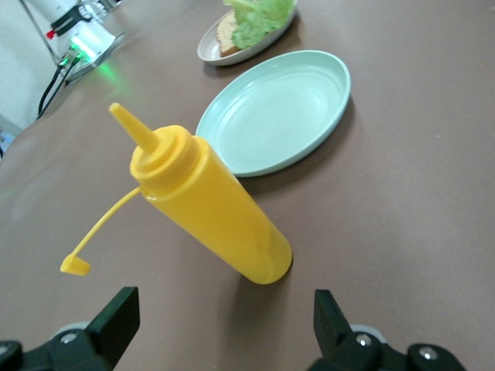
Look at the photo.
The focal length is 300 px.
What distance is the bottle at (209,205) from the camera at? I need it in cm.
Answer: 16.5 cm
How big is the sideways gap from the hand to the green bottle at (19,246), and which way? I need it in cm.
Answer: Not visible
